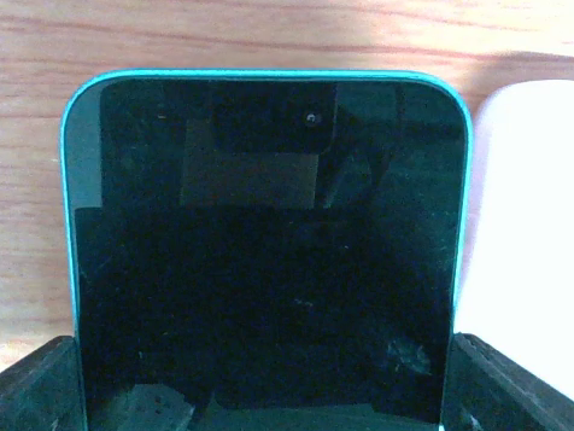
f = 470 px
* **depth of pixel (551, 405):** 6.7 centimetres
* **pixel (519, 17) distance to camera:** 11.2 centimetres
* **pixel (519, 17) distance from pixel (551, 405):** 8.8 centimetres
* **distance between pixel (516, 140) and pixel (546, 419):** 7.6 centimetres
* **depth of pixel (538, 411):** 6.4 centimetres
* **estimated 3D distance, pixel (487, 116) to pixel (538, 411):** 7.3 centimetres
